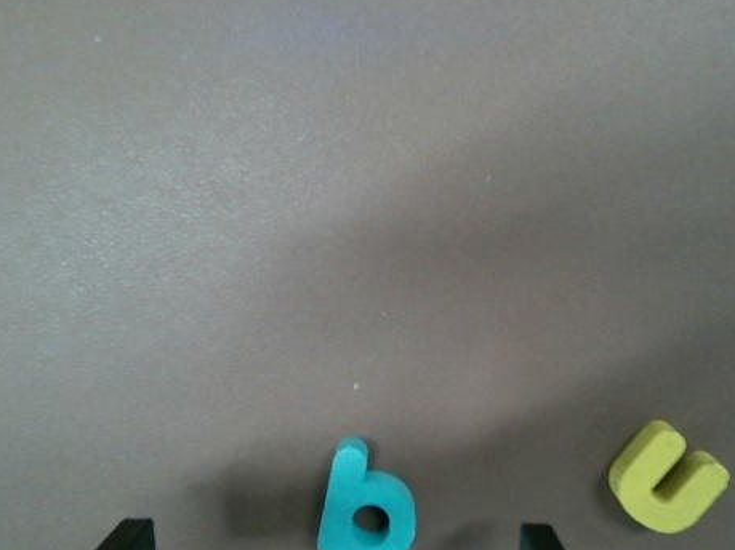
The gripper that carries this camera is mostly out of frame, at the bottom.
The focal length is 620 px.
Question: Is the foam teal letter at <356, 486> less than 3 centimetres from where the fingers end? (Y/N)
Answer: Y

